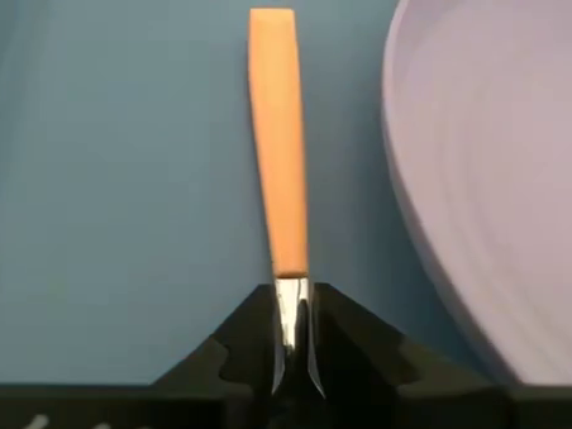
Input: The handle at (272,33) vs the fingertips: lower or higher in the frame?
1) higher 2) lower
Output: 1)
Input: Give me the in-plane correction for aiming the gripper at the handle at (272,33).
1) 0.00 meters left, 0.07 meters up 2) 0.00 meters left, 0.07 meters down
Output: 1)
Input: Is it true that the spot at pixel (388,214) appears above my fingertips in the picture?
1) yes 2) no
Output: 1)
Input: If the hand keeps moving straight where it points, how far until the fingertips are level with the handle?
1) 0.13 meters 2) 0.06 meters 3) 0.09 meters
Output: 2)
